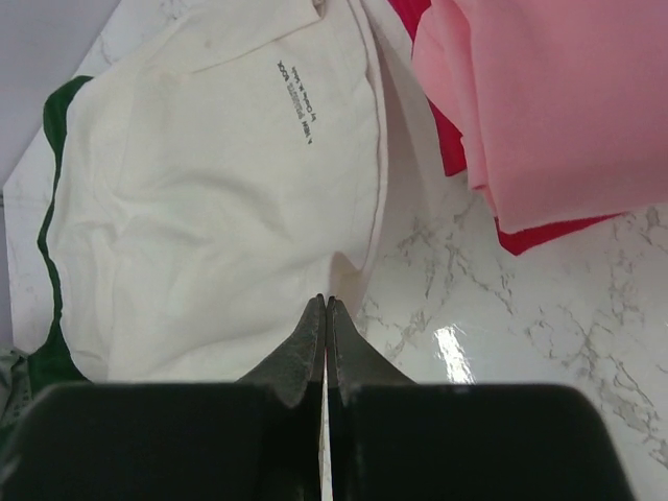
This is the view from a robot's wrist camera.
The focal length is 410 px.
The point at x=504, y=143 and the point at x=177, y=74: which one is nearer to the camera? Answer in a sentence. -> Between the point at x=504, y=143 and the point at x=177, y=74, the one closer to the camera is the point at x=504, y=143.
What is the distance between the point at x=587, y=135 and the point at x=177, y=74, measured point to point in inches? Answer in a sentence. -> The estimated distance from the point at x=177, y=74 to the point at x=587, y=135 is 16.9 in.
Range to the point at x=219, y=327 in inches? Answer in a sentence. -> The point at x=219, y=327 appears at a camera distance of 15.1 in.
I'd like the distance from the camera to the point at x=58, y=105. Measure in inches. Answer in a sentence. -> The point at x=58, y=105 is at a depth of 22.5 in.
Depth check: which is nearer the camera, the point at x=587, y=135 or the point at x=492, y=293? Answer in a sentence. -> Checking the point at x=587, y=135 against the point at x=492, y=293, the one with less depth is the point at x=587, y=135.
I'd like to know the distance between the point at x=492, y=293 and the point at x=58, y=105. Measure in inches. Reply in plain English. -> Straight-line distance, the point at x=492, y=293 to the point at x=58, y=105: 24.7 in.
